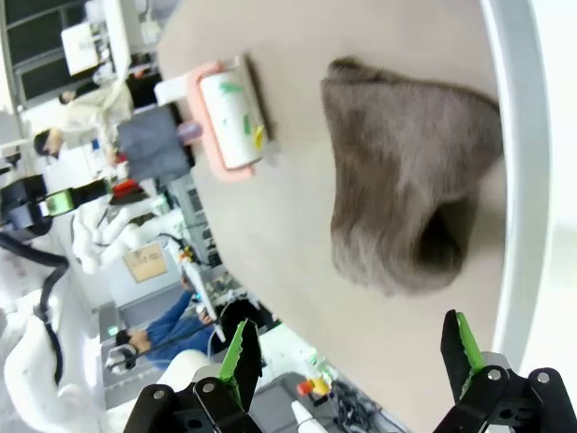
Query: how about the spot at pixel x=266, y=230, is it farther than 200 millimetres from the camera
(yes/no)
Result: yes
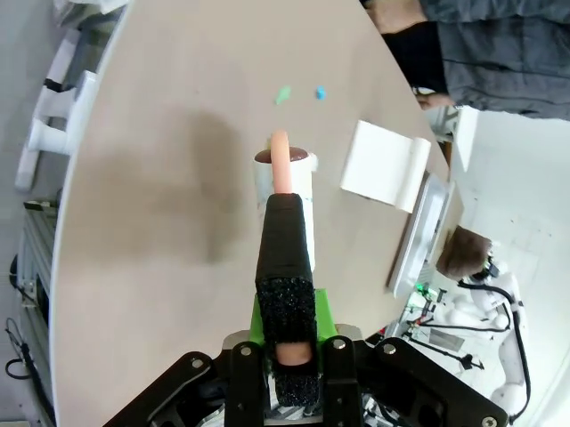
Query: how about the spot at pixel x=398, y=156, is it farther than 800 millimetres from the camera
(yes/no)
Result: no
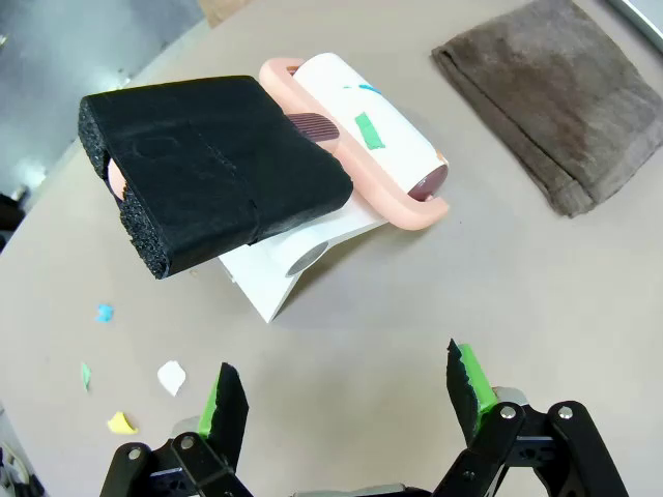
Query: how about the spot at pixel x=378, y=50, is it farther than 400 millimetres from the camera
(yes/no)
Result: no
